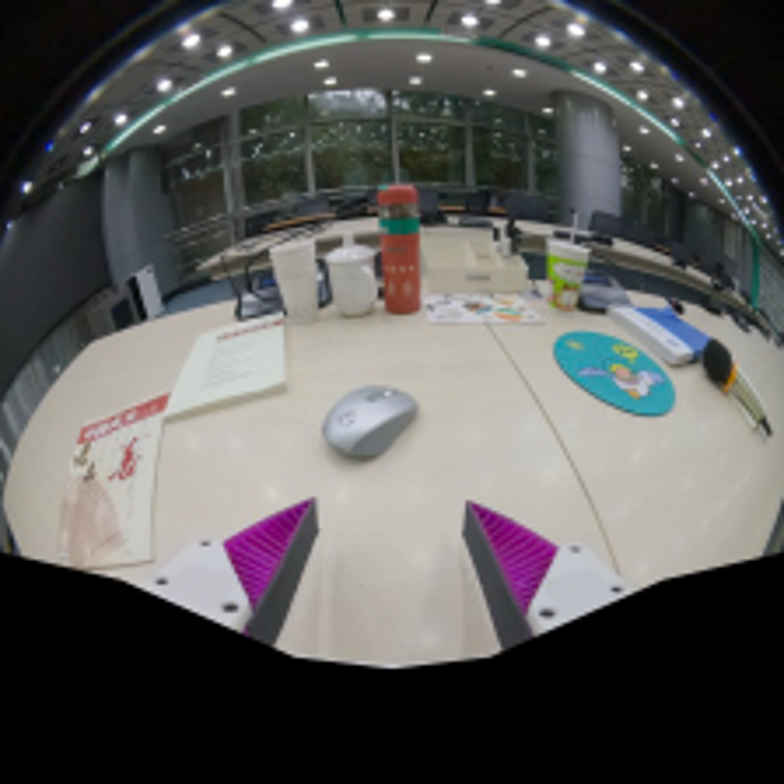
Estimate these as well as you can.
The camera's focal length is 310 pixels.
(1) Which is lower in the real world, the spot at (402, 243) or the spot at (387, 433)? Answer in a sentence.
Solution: The one that's lower is the spot at (387, 433).
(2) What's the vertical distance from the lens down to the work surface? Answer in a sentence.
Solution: The camera is 211 mm above the work surface.
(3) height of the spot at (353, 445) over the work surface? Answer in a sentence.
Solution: Relative to the work surface, the height of the spot at (353, 445) is 23 mm.
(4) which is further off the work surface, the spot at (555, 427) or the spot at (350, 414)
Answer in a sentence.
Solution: Of the spot at (555, 427) and the spot at (350, 414), the spot at (350, 414) is higher.
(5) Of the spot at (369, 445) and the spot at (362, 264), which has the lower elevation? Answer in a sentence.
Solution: Of the spot at (369, 445) and the spot at (362, 264), the spot at (369, 445) is lower.
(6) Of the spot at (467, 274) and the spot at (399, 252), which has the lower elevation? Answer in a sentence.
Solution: Of the spot at (467, 274) and the spot at (399, 252), the spot at (467, 274) is lower.
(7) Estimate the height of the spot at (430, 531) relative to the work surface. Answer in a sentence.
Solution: Relative to the work surface, the height of the spot at (430, 531) is 0 mm.
